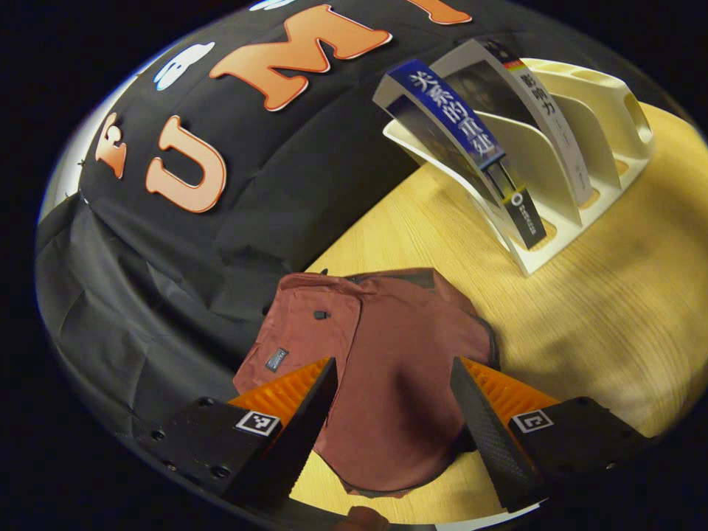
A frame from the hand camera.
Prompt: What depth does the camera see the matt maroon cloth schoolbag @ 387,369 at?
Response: About 8.1 inches from the camera.

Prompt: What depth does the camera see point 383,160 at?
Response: About 22.9 inches from the camera.

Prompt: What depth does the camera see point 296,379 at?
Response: About 4.5 inches from the camera.

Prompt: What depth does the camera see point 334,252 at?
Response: About 27.7 inches from the camera.

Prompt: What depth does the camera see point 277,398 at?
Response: About 3.7 inches from the camera.

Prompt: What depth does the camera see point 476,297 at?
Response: About 9.3 inches from the camera.

